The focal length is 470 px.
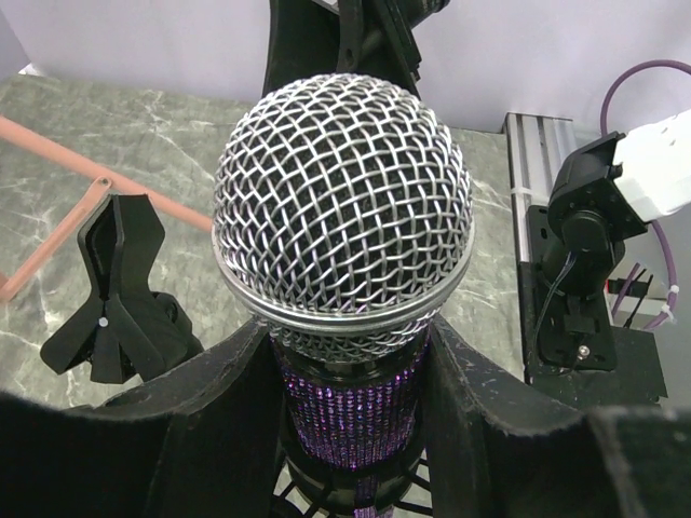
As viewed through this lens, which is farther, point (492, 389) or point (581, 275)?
point (581, 275)

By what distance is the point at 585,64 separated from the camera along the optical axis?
0.580 meters

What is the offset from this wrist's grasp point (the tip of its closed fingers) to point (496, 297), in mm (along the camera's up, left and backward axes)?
(-20, -148, -310)

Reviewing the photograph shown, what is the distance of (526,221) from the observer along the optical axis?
52.1cm

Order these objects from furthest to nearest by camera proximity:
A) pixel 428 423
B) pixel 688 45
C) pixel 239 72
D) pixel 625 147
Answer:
pixel 239 72 > pixel 688 45 > pixel 625 147 > pixel 428 423

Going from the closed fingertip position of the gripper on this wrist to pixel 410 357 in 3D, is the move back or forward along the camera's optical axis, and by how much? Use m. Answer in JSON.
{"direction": "back", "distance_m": 0.041}

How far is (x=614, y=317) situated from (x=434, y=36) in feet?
1.323

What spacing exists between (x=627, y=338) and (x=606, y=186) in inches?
6.72

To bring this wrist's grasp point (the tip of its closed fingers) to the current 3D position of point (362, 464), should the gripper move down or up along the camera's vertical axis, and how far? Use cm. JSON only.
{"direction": "down", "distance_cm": 4.1}

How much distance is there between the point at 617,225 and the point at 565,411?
344mm

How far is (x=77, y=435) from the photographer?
45 millimetres

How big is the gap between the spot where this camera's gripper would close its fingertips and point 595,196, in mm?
286

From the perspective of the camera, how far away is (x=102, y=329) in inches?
7.73

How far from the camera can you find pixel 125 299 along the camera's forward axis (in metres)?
0.195

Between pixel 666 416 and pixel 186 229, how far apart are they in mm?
518

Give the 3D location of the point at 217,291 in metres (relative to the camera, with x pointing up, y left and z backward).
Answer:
(-0.032, 0.123, -0.460)

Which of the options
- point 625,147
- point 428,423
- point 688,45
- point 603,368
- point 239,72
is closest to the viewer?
point 428,423

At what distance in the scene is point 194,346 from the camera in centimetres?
26.4

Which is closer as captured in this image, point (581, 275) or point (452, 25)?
point (581, 275)

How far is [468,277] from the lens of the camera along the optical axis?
47.4 cm

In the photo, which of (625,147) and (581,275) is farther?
(581,275)

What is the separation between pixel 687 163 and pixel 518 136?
0.330 meters

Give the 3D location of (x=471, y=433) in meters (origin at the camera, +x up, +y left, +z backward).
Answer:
(-0.027, -0.020, -0.072)

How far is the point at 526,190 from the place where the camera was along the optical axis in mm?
551

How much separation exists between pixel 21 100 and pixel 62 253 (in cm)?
30.0

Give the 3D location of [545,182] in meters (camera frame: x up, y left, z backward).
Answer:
(0.094, -0.249, -0.562)

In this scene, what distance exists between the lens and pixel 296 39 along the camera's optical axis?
334 millimetres
